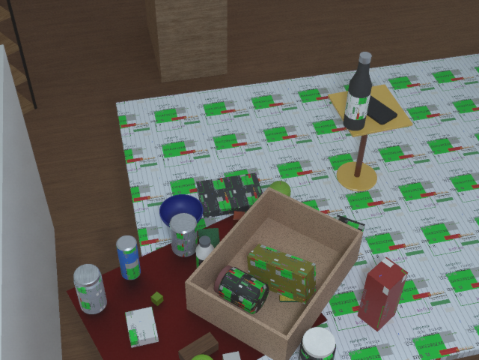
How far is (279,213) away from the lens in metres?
2.008

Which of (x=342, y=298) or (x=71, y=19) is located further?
(x=71, y=19)

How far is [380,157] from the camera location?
2241 millimetres

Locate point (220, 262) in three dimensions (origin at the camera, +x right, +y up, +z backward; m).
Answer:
(-0.052, -0.221, -1.870)

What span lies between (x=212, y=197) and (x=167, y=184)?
0.162m

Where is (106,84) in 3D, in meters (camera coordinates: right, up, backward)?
(-0.667, 0.479, -3.477)

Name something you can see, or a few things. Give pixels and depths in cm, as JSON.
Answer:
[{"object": "block", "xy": [199, 347], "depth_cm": 171.2}, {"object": "box", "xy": [283, 273], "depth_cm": 176.7}]

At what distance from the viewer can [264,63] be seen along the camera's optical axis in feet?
11.868

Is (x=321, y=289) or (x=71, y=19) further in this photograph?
(x=71, y=19)

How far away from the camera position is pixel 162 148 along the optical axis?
7.416 feet

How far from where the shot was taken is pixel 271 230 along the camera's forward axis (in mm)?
2016

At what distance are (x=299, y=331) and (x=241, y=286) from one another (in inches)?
7.49

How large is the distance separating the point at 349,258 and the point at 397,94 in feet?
2.770

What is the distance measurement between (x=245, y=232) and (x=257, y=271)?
0.154m

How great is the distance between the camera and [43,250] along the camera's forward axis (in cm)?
237.1

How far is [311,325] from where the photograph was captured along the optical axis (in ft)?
5.863

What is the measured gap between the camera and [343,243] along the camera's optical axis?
1927 millimetres
